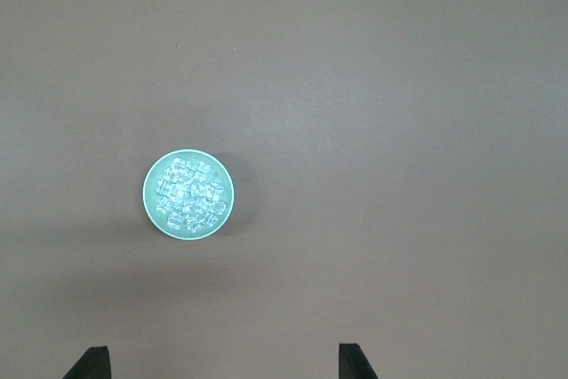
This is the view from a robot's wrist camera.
Operator: In the real world, how wide is the pale green bowl at x=220, y=176? Roughly is fine.
Robot: Something like 14 cm.
Operator: What depth would a depth sensor at the camera report for the pale green bowl at x=220, y=176? Roughly is fine.
Robot: That's 60 cm.
